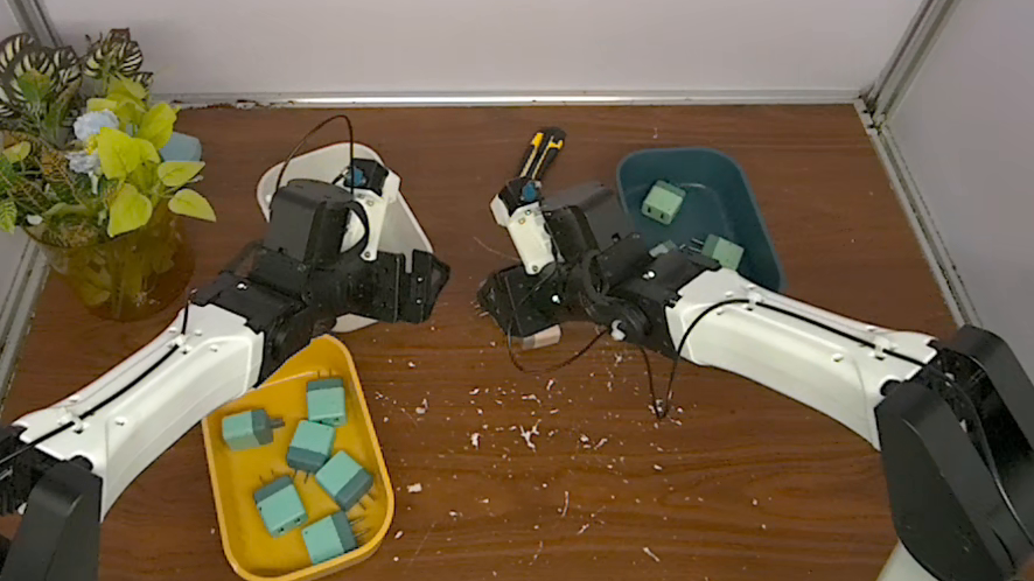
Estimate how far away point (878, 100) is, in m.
1.24
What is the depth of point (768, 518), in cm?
86.1
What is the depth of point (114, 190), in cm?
81.6
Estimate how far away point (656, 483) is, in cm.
88.0
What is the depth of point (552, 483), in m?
0.88
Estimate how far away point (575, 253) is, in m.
0.72
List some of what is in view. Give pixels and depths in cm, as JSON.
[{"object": "teal plug", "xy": [311, 443], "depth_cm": 88.7}, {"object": "teal plug", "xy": [344, 480], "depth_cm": 85.4}, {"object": "green plug in box", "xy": [664, 200], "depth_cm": 108.7}, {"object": "potted green plant", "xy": [76, 151], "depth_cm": 84.9}]
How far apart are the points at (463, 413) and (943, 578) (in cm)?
51.4
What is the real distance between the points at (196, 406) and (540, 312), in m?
0.36
